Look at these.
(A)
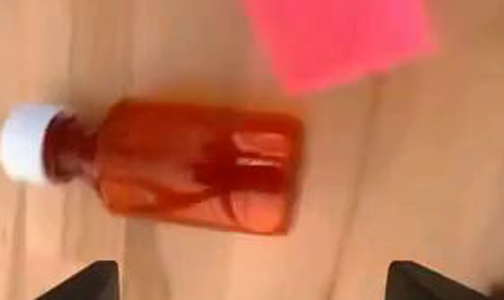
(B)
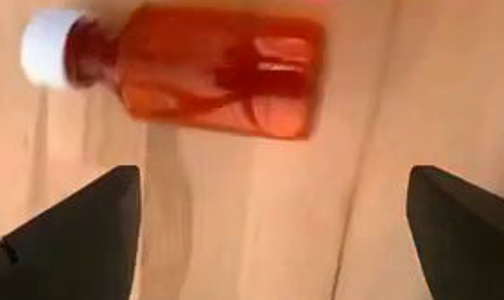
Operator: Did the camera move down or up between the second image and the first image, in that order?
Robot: Up
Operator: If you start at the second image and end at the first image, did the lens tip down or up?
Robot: Up
